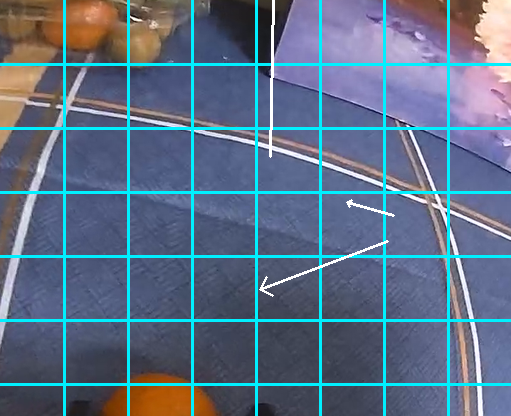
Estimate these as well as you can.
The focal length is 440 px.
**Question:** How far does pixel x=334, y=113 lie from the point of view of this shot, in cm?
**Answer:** 25.2 cm or so.

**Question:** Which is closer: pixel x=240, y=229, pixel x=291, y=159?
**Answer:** The nearer one is pixel x=240, y=229.

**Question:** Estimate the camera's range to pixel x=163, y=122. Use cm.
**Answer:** 19.8 cm.

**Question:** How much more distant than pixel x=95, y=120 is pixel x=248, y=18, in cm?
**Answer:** 11.2 cm farther.

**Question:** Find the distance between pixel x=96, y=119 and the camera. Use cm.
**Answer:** Close to 18.6 cm.

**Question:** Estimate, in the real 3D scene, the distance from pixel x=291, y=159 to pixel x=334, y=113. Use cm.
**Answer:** That's roughly 6.0 cm.

